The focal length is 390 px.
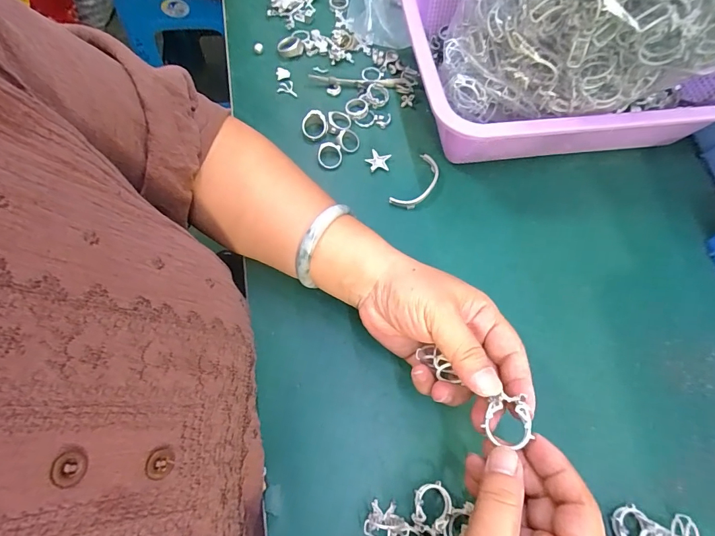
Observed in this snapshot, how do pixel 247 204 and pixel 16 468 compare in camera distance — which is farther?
pixel 247 204

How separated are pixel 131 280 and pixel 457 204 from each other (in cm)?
28.1

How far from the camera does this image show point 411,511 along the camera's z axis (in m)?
0.268

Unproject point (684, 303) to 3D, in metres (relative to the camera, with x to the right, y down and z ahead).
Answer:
(0.288, 0.032, 0.343)

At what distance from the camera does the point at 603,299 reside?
1.125ft

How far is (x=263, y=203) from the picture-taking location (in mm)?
283

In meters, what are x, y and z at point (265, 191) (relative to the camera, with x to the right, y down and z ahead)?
(-0.067, -0.055, 0.283)

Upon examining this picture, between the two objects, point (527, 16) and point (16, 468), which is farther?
point (527, 16)

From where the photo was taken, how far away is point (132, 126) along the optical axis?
23.4cm

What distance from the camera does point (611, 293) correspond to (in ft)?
1.132

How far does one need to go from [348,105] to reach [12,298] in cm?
33.3

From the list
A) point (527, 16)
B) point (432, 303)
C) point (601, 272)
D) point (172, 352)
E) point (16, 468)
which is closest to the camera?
point (16, 468)

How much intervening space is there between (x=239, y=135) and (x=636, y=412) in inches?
14.86

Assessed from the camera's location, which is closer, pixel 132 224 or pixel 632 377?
pixel 132 224

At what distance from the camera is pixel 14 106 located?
0.159 m

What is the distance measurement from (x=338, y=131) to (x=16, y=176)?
0.275 meters

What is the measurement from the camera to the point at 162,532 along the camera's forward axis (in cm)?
17.3

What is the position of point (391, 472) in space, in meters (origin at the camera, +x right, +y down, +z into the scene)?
(0.024, 0.146, 0.279)

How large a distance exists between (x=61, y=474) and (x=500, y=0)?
15.19 inches

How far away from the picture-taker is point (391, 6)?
46.7cm

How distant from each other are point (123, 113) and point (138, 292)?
11.4 cm

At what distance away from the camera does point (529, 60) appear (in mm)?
297

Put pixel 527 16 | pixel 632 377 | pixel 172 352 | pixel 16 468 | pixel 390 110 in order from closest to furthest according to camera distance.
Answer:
pixel 16 468 → pixel 172 352 → pixel 527 16 → pixel 632 377 → pixel 390 110
